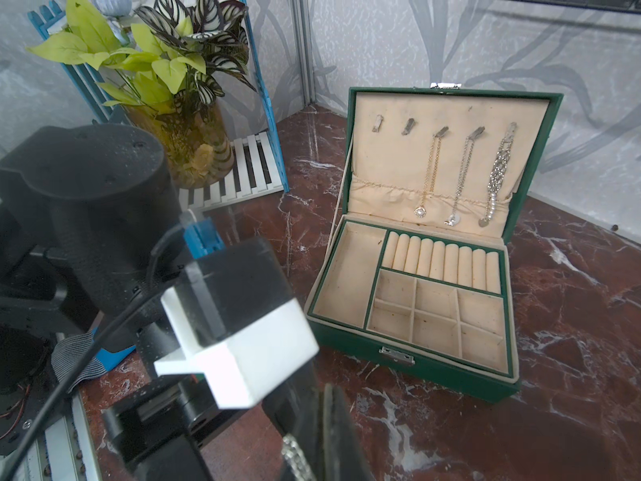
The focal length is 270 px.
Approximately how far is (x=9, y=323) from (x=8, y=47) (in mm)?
520

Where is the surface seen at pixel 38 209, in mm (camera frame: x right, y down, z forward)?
(-136, -14, 132)

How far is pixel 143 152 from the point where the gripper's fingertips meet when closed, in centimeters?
14.3

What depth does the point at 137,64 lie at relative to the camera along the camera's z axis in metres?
0.382

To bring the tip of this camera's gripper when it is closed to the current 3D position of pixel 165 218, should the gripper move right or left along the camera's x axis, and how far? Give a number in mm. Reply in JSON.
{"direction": "left", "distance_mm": 87}

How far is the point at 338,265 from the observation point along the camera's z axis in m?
0.381

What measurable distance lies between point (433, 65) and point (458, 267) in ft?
1.343

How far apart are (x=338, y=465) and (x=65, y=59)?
0.512 meters

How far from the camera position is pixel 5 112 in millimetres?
464

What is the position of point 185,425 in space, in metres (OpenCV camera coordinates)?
(-0.065, 0.083, 0.130)

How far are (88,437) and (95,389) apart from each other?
0.170ft

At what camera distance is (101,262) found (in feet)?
0.460

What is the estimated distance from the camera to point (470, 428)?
28.7 cm

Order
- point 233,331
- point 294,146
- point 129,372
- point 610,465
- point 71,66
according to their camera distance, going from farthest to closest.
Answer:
point 294,146 → point 71,66 → point 129,372 → point 610,465 → point 233,331

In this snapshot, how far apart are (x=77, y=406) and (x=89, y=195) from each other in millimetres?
362

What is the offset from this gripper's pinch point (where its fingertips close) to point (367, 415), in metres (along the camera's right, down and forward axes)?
(0.052, 0.133, 0.208)

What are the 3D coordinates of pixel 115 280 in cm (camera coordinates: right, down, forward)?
(-11.2, 2.0, 14.9)

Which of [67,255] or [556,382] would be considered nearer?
[67,255]

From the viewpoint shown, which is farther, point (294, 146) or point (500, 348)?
point (294, 146)

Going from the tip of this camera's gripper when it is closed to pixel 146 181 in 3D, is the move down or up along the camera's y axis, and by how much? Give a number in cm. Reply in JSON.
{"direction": "up", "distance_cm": 7.8}

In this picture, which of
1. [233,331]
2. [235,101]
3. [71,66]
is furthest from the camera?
[235,101]

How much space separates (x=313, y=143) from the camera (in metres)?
0.662

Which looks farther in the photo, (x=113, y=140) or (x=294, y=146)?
(x=294, y=146)

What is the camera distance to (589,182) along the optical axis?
45.0cm

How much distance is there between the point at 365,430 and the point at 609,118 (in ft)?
1.756

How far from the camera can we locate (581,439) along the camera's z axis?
0.896 ft

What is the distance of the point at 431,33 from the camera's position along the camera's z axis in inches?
20.22
